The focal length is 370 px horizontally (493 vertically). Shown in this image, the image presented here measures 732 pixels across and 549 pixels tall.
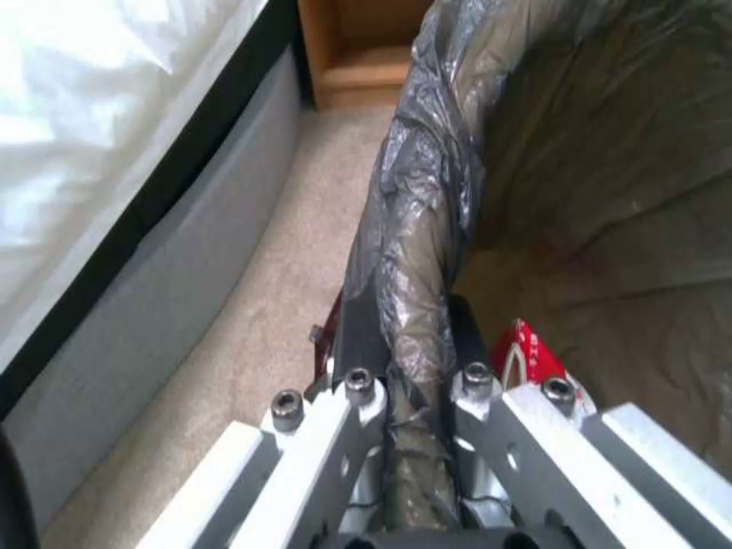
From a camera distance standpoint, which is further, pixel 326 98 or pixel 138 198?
pixel 326 98

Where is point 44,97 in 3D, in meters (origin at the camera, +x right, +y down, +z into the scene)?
(-0.343, -0.147, 0.396)

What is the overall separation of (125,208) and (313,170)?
550 mm

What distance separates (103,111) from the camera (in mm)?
462

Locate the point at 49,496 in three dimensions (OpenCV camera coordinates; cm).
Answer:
(-44.9, 23.3, 52.9)

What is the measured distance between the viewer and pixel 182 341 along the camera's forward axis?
700 millimetres

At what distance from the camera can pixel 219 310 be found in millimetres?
783

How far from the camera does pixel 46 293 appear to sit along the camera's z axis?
17.17 inches

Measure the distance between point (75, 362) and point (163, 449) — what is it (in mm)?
203

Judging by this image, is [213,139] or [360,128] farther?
[360,128]

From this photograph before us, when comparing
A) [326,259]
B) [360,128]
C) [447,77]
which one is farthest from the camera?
[360,128]

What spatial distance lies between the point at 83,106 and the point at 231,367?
399 mm

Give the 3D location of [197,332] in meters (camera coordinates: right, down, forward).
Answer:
(-0.327, 0.080, 0.732)

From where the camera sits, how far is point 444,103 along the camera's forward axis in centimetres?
12.9

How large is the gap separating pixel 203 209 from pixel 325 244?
27.6 centimetres

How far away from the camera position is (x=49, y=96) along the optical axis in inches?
15.78

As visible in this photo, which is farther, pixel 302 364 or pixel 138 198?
pixel 302 364

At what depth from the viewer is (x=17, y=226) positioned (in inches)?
15.21

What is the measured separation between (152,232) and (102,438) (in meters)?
0.264

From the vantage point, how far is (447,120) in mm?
127

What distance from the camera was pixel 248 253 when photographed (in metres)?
0.823

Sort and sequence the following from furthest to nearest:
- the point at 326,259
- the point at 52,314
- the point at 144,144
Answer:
1. the point at 326,259
2. the point at 144,144
3. the point at 52,314

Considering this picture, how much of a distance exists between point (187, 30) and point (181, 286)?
1.020 ft
